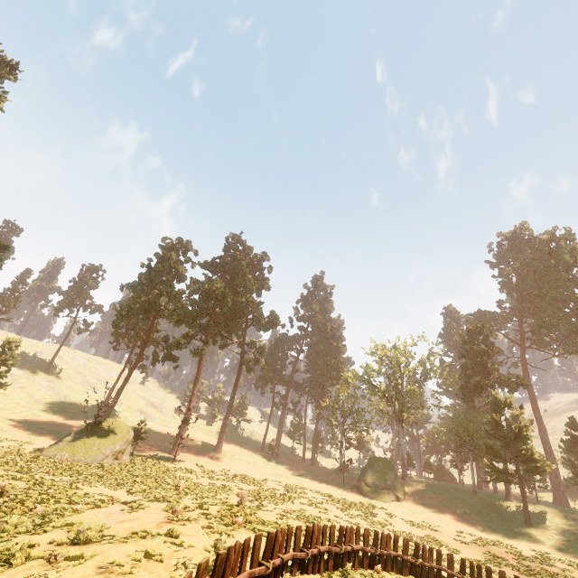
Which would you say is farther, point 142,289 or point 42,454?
point 142,289

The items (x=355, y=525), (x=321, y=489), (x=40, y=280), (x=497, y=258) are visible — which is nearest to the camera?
(x=355, y=525)

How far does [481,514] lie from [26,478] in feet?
146

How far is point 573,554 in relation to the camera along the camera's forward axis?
26219 mm

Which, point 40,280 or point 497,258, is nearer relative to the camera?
point 497,258

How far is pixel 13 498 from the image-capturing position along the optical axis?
42.1ft

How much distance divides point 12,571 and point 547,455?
67.0m

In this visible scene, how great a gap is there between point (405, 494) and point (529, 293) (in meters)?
47.0

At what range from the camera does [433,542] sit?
75.7 feet

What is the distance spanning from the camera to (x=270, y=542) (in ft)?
24.0

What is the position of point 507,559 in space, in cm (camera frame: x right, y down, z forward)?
(1604, 1989, 2125)

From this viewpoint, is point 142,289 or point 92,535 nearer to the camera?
point 92,535

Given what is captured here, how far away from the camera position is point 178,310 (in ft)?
131

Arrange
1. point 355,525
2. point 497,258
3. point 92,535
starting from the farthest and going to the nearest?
point 497,258 > point 355,525 > point 92,535

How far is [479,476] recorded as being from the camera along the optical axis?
48656 mm

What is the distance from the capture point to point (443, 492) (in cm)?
3919

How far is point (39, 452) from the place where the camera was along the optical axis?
24547mm

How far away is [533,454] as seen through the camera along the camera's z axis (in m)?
31.8

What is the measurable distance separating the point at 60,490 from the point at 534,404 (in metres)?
67.5

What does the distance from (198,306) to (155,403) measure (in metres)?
34.2

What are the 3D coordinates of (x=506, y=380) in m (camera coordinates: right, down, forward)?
(31.19, 13.16, 41.50)

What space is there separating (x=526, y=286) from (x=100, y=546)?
74.5 meters

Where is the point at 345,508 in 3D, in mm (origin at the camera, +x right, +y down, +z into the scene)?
(5307, 20591, 27172)
